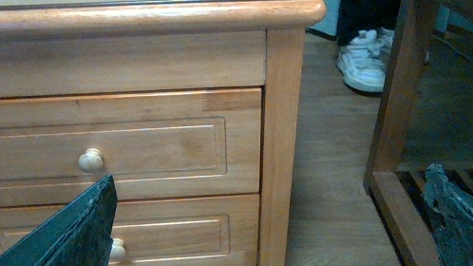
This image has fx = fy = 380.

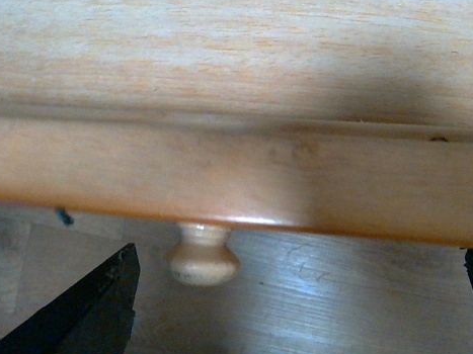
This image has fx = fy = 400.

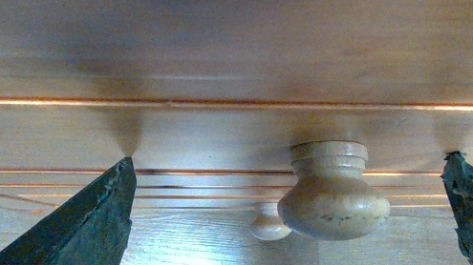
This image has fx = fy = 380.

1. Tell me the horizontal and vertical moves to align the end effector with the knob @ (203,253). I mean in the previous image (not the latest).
Left 25 mm and down 9 mm.
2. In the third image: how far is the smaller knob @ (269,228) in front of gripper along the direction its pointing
72 mm.
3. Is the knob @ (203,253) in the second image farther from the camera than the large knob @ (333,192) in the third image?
Yes.
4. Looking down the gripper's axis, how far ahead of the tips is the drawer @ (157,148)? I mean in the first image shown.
255 mm.
